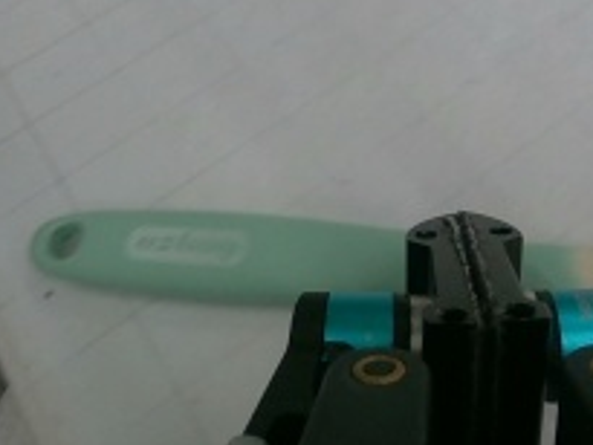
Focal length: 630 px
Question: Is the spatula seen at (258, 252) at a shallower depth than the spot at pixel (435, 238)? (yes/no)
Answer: No.

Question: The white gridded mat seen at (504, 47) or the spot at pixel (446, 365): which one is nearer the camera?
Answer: The spot at pixel (446, 365).

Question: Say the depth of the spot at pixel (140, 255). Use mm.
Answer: Around 134 mm.

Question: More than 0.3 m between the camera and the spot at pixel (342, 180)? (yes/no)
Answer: No.

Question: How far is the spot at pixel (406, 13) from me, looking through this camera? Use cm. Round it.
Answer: Around 15 cm.

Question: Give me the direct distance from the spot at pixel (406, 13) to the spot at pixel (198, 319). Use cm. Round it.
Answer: Around 8 cm.

